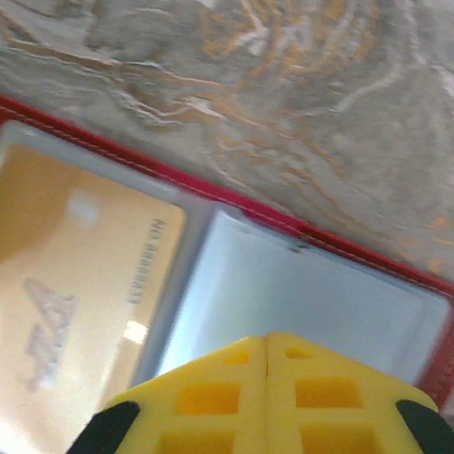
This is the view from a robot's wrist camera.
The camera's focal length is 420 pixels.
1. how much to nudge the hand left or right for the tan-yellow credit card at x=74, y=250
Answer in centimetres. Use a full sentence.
Compared with the fingertips, the tan-yellow credit card at x=74, y=250 sits off to the side by 5.2 cm to the left.
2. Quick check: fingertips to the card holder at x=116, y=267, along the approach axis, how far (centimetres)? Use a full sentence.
Depth-wise, along the approach, the card holder at x=116, y=267 lies in front of the fingers by 2.5 cm.
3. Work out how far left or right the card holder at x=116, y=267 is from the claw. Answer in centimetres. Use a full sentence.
To line the gripper up with the card holder at x=116, y=267, it needs to move 4.0 cm to the left.
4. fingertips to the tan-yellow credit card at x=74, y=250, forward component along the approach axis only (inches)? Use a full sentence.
The remaining forward travel before the fingers are even with the tan-yellow credit card at x=74, y=250 is 1.1 in.
